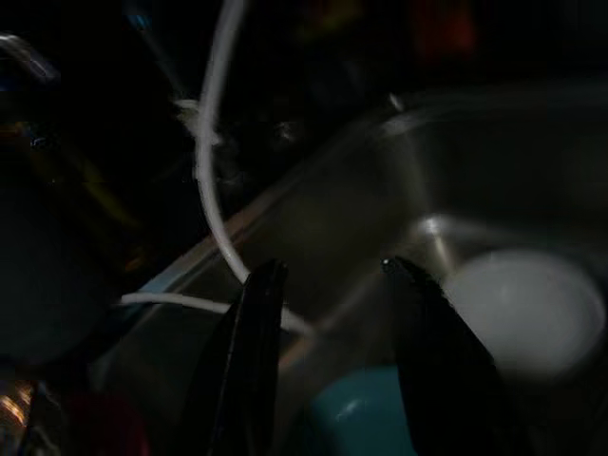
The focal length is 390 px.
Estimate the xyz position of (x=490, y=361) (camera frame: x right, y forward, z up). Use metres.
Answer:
(0.033, 0.070, -0.025)

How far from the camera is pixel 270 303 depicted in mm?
84

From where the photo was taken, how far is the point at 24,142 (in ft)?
1.126

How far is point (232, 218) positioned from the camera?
0.446 meters

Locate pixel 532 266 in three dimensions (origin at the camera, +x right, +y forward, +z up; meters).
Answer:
(0.255, 0.434, -0.046)

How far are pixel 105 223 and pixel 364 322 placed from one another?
33.0 centimetres

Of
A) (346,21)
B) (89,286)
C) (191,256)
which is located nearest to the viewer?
(89,286)

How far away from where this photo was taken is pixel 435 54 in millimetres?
535

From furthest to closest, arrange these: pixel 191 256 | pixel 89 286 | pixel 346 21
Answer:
pixel 346 21, pixel 191 256, pixel 89 286

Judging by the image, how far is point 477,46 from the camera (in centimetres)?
52.7

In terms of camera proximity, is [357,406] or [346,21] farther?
[346,21]

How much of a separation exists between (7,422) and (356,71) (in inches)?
20.13

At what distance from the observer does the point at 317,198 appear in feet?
1.593

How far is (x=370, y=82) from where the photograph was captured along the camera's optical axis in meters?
0.550

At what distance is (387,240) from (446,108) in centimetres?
19.4

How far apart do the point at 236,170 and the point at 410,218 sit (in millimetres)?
259

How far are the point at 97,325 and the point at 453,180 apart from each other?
463 millimetres

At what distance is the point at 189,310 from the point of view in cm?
41.5

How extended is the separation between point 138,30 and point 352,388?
44.5 centimetres

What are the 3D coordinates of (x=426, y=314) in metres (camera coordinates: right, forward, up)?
(0.024, 0.078, -0.018)

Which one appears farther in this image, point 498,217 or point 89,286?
point 498,217

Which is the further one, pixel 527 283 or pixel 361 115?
pixel 361 115

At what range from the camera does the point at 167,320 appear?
0.405m
